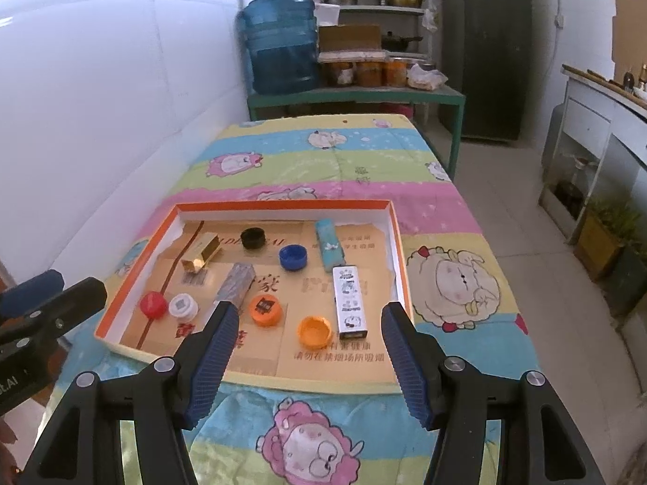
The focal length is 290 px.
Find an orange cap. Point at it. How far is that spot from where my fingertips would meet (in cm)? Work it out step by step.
Where the fingertips would meet: at (314, 310), depth ≈ 12.9 cm
Orange cap: at (316, 332), depth ≈ 24.6 cm
Ahead = object depth - fingertip depth = 24.6 - 12.9 = 11.7 cm
Right of the fingertips ≈ 0.2 cm
Down from the fingertips ≈ 5.3 cm
Distance = sqrt(ahead^2 + right^2 + down^2) = sqrt(11.7^2 + 0.2^2 + 5.3^2) = 12.8 cm
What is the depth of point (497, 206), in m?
1.226
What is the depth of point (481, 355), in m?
0.212
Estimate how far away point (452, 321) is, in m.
0.246
